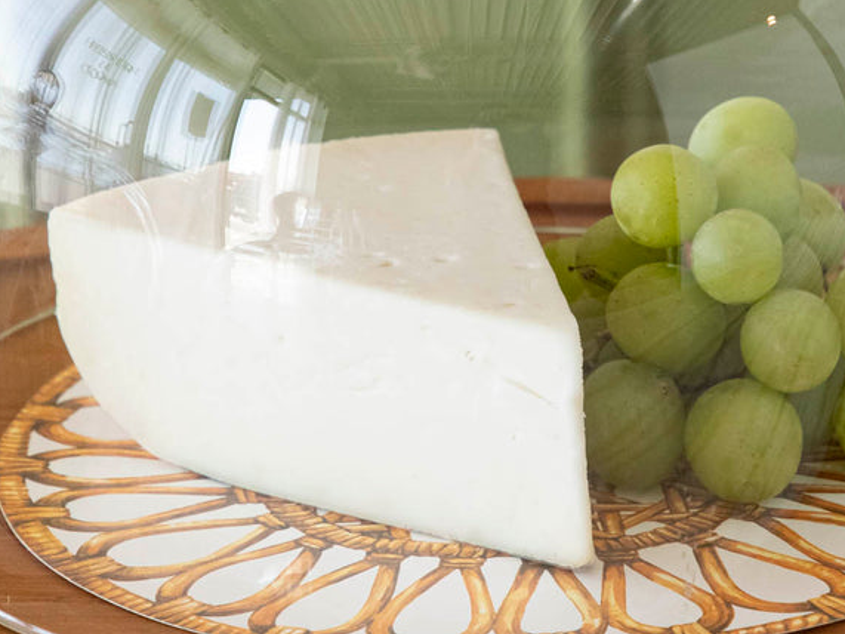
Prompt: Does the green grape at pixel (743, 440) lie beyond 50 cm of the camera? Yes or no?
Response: Yes.

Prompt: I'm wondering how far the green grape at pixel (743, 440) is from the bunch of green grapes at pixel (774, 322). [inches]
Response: About 0.9 in.

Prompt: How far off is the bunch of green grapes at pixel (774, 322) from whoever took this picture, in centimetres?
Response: About 62.5 cm.

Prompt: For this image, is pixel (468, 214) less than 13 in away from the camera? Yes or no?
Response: No.

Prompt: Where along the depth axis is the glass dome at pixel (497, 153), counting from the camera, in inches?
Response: About 24.4 in.

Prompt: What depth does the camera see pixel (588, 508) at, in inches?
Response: About 23.9 in.

